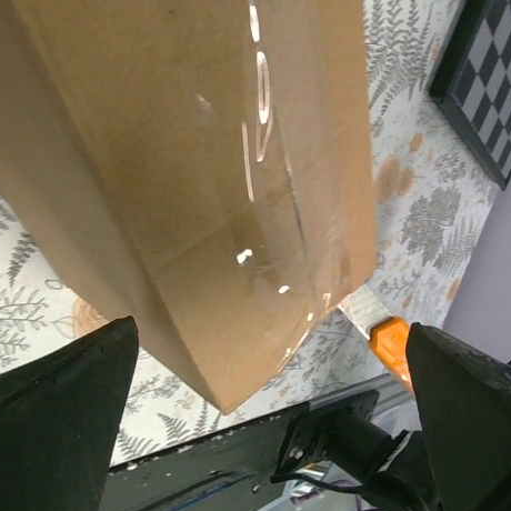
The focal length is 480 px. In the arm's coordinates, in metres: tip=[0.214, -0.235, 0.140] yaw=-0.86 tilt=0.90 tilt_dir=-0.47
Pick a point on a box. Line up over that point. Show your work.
Box: pixel (159, 119)
Where the gripper would land: (252, 321)
Gap right in the image: about -0.024 m
Gap up in the image: about 0.068 m
Image right, in the arm's axes = (cos(yaw), sin(yaw)) = (cos(-0.86), sin(-0.86)) = (0.652, -0.758)
Image up, in the arm's axes = (-sin(yaw), cos(yaw)) = (0.758, 0.652)
Move = gap right * image right + gap up * image up = -0.024 * (0.652, -0.758) + 0.068 * (0.758, 0.652) = (0.036, 0.063) m
Target = tip + move = (0.214, -0.235) + (0.036, 0.063) = (0.250, -0.172) m
Distance to move = sqrt(0.036^2 + 0.063^2) = 0.073 m
Lined up before moving (within 0.02 m)? 0.073 >= 0.02, so no
